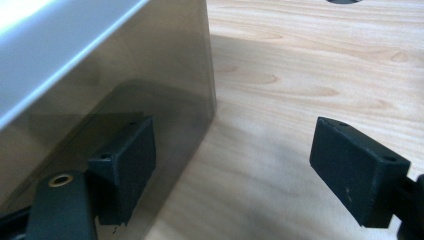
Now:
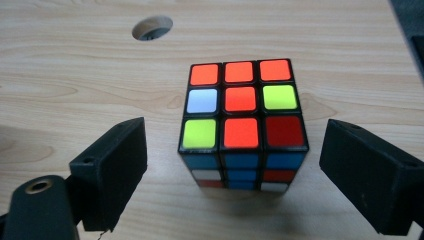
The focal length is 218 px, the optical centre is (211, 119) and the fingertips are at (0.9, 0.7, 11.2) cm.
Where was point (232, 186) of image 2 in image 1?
out of view
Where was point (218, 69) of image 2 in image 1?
out of view
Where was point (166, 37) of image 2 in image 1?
[365, 2]
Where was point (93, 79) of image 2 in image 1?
[295, 29]
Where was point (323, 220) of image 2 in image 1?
out of view
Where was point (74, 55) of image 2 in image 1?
[266, 9]
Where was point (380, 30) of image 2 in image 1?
out of view
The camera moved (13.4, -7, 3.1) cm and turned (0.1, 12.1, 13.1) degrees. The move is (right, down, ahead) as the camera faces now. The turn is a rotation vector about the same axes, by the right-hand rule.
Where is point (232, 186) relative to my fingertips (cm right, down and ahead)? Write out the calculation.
Match in image 1: out of view, so can't triangulate
Depth ≈ 13.1 cm
Right of the camera = (x - centre x) * depth / focal length = (232 - 211) * 13.1 / 218 = 1.3 cm
Down from the camera = (y - centre y) * depth / focal length = (186 - 119) * 13.1 / 218 = 4.0 cm
From the fingertips = (right, down, depth) - fingertips = (1.3, 4.0, 13.1) - (0.9, 0.7, 11.2) = (0.4, 3.3, 1.9) cm
Would closing now pinch that exact spot? no
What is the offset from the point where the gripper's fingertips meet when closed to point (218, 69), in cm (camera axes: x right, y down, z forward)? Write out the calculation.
Match in image 1: out of view, so can't triangulate
Depth ≈ 12.2 cm
Right of the camera = (x - centre x) * depth / focal length = (218 - 211) * 12.2 / 218 = 0.4 cm
Down from the camera = (y - centre y) * depth / focal length = (69 - 119) * 12.2 / 218 = -2.8 cm
From the fingertips = (right, down, depth) - fingertips = (0.4, -2.8, 12.2) - (0.9, 0.7, 11.2) = (-0.5, -3.5, 1.0) cm
Would closing now pinch that exact spot? no
